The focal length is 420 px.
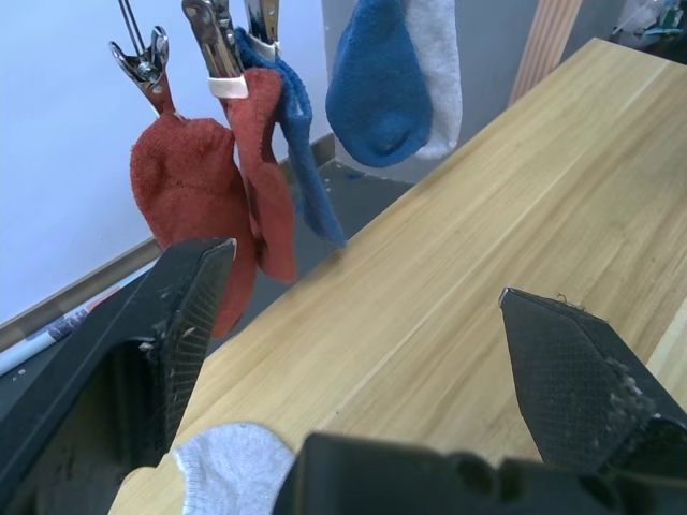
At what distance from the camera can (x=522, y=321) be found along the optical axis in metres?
0.098

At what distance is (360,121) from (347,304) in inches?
5.94

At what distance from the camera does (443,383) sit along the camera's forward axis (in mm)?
307

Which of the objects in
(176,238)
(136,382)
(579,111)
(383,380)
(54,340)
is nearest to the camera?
(136,382)

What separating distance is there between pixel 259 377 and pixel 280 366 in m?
0.018

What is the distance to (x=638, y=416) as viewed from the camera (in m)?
0.063

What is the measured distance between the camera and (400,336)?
335 mm

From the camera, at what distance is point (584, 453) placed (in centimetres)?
7.3

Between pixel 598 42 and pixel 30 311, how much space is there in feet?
3.936

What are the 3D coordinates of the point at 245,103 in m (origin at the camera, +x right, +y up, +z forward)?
(-0.053, 0.082, 0.224)

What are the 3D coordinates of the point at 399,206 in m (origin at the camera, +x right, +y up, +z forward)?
(0.055, 0.050, 0.423)

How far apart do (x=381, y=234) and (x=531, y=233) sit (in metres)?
0.139

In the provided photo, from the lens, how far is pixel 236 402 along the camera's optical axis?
0.319m

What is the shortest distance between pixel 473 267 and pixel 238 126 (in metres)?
0.237

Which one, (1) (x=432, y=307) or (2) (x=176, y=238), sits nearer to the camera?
(2) (x=176, y=238)

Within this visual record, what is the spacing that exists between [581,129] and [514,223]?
17.9cm

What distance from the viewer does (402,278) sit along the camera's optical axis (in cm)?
36.9

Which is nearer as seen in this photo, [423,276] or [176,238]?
[176,238]

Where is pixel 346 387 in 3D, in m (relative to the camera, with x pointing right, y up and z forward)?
(0.001, -0.098, 0.317)

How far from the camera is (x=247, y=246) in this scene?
26.8 centimetres

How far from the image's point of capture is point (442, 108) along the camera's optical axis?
0.337 metres

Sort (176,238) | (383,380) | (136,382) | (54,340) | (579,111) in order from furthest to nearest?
(54,340), (579,111), (383,380), (176,238), (136,382)

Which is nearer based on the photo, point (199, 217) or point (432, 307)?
point (199, 217)
